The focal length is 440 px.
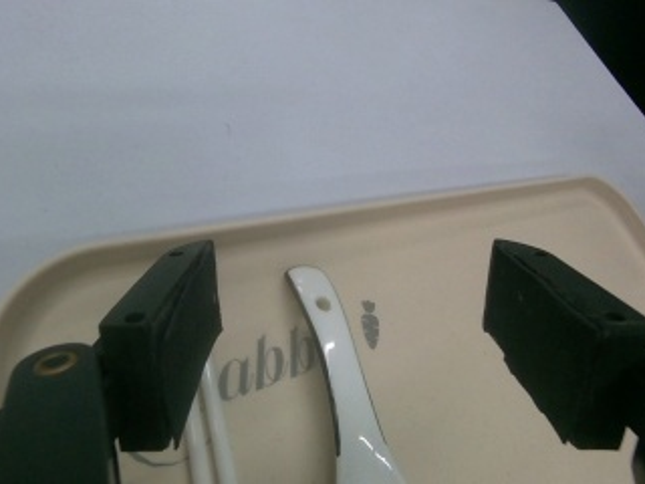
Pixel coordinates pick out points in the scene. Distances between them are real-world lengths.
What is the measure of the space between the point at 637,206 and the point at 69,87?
0.40 m

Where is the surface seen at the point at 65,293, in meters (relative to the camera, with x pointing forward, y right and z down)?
(0.127, -0.076, 0.015)

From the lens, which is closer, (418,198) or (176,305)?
(176,305)

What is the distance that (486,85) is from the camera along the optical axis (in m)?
0.33

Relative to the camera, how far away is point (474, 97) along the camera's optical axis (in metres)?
0.31

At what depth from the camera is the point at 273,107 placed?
0.696 ft

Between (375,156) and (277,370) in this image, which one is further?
(375,156)

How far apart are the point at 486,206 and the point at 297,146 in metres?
0.12

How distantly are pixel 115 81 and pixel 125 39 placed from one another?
27 millimetres

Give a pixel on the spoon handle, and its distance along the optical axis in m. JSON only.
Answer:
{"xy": [333, 353], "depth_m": 0.149}

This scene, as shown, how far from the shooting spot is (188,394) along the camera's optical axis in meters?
0.08

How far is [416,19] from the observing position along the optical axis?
1.085 feet

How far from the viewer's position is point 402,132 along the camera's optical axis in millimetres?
252

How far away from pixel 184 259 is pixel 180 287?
12 millimetres

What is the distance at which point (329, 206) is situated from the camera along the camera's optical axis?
0.652 ft

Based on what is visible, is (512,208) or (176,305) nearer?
(176,305)

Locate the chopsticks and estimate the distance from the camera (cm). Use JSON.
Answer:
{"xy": [214, 428], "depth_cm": 12.9}

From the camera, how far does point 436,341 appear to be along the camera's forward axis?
18.7 cm

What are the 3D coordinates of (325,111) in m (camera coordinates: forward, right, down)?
(0.229, 0.001, -0.068)
